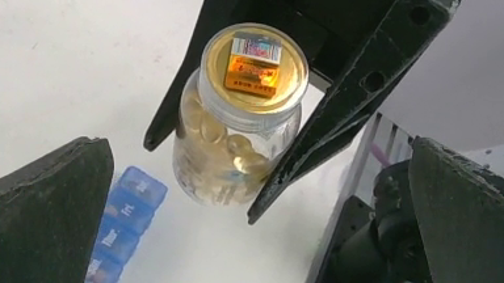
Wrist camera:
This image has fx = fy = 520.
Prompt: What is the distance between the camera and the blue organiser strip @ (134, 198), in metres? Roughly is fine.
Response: Looks like 0.41 metres.

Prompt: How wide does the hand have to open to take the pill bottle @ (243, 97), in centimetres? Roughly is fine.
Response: Something like 5 centimetres.

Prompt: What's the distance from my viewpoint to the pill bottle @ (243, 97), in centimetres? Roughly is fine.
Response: The camera is 18 centimetres from the pill bottle @ (243, 97).

